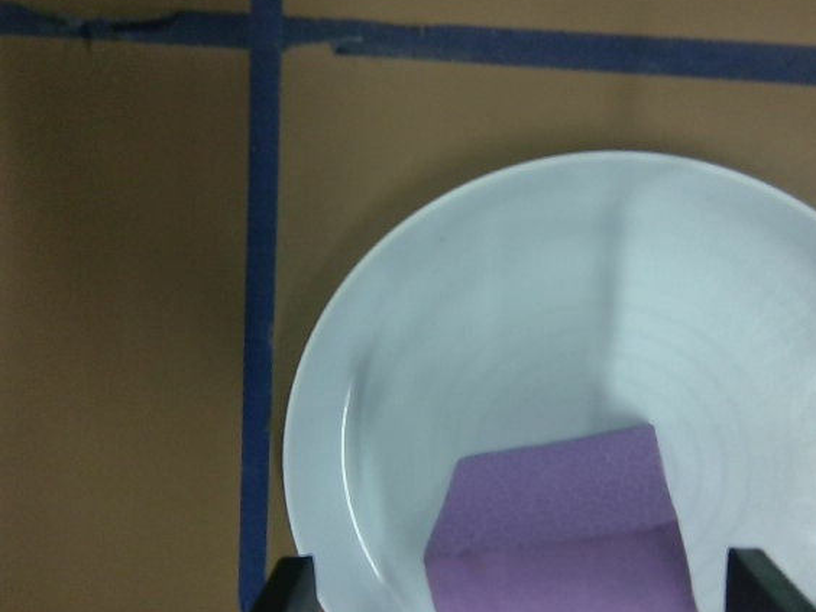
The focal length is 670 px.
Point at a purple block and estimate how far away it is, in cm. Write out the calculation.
Position in the image: (564, 559)
Endpoints: (431, 593), (683, 547)
Size in pixels = √((683 - 431)² + (593 - 547)²) = 256 px
True size ≈ 5.9 cm
Distance from the camera = focal length × true size / size in pixels = 670 × 5.9 / 256 = 15.4 cm
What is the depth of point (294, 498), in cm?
21.0
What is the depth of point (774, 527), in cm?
20.0
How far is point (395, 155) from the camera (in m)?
0.201
